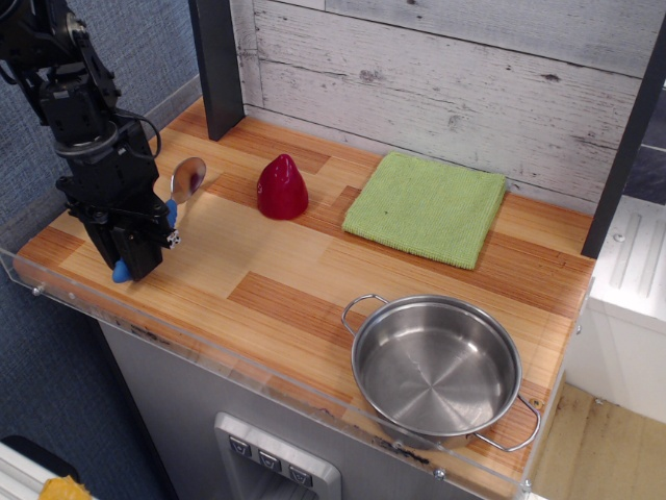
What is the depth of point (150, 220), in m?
0.436
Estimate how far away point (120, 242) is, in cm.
43.0
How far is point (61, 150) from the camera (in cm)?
39.0
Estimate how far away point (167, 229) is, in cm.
41.9
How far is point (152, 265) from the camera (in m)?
0.461
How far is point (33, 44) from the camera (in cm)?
32.5
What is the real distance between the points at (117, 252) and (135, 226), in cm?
4.8
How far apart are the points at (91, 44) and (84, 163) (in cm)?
7.3
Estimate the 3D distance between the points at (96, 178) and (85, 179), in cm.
1.2
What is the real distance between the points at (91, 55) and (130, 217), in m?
0.107
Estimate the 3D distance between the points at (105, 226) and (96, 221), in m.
0.010
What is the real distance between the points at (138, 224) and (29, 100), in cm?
10.1
